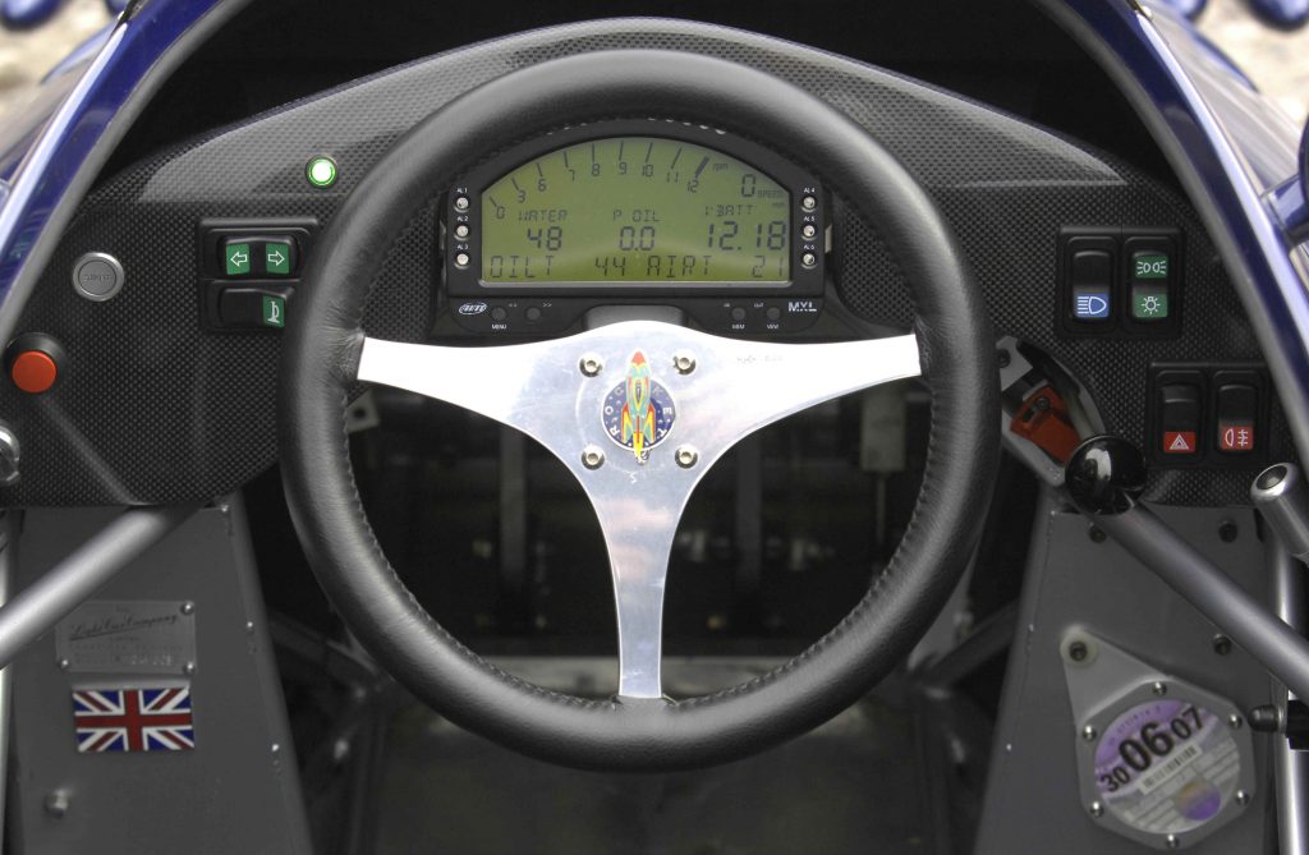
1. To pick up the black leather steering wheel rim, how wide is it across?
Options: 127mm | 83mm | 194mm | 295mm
295mm
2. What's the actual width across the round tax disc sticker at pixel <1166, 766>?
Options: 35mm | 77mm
77mm
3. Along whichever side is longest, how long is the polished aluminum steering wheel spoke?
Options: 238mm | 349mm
238mm
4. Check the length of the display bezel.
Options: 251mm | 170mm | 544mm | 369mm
170mm
